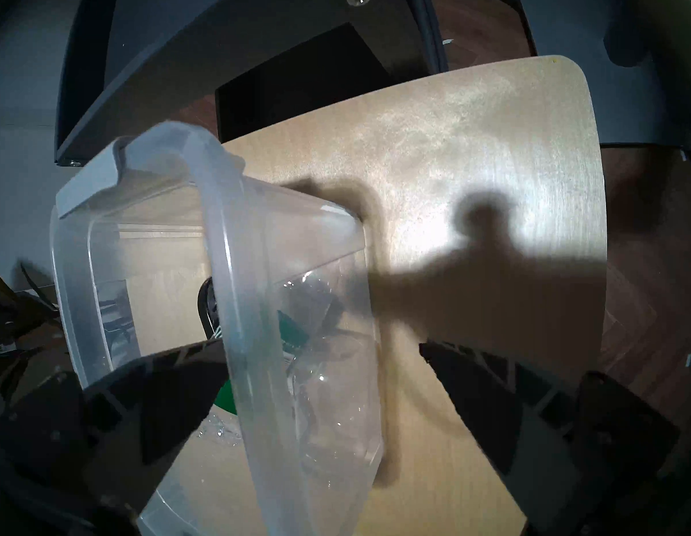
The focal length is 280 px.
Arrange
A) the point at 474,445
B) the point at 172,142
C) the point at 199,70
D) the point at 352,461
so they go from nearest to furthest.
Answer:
1. the point at 172,142
2. the point at 199,70
3. the point at 352,461
4. the point at 474,445

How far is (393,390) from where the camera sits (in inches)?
9.50

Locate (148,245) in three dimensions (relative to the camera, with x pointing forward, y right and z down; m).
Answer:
(0.234, -0.180, -0.020)

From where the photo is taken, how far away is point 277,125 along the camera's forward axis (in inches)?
9.82

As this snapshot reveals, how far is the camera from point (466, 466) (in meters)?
0.22

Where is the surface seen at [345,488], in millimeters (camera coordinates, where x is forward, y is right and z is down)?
(177, 1, 153)

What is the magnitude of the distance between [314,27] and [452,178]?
0.13 meters

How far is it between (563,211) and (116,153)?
0.24 metres

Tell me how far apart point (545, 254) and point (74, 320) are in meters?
0.34

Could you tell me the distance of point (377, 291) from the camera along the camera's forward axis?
9.17 inches

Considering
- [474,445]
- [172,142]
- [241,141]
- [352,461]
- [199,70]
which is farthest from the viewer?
[241,141]

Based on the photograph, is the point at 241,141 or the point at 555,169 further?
the point at 241,141

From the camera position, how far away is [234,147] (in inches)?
10.90

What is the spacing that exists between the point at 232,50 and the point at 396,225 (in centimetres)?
16.2

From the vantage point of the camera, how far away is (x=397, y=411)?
0.797 ft

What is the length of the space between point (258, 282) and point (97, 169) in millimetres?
91

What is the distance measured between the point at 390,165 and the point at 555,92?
0.408ft

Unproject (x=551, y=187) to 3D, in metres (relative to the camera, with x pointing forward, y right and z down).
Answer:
(0.168, 0.135, -0.052)

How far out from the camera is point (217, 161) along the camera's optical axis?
7.9 cm

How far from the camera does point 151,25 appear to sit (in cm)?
21.4

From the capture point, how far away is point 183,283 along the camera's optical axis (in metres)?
0.28

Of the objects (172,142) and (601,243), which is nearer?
(172,142)

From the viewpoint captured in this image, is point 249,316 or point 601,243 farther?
point 601,243
